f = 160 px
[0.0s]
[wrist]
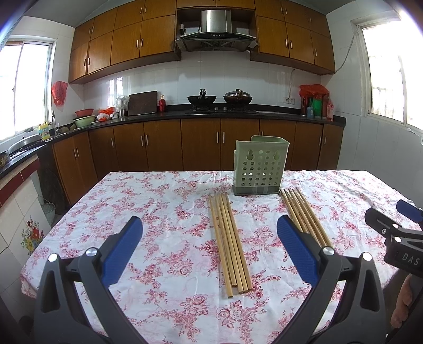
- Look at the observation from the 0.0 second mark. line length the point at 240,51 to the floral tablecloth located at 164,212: 2.10 m
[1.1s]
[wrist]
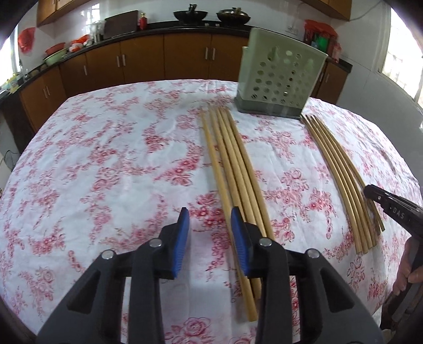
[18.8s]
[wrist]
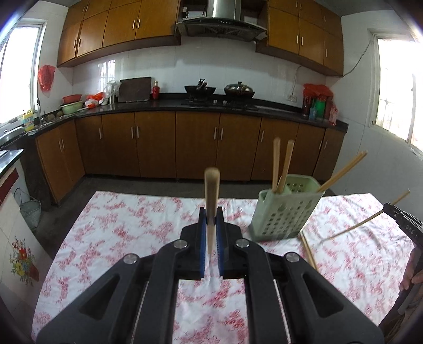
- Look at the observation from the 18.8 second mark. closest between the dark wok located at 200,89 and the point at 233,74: the dark wok located at 200,89
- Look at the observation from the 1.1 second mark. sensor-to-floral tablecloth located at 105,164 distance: 0.16 m
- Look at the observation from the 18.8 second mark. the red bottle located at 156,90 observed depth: 1.57 m
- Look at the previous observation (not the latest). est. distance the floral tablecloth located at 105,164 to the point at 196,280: 0.15 m
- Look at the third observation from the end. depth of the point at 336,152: 1.54 m
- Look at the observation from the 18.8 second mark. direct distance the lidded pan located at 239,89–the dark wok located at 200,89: 0.37 m
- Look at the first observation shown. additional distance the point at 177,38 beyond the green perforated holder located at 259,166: 0.95 m
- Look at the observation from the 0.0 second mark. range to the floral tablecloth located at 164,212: 0.34 m
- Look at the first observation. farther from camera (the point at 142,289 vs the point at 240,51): the point at 240,51
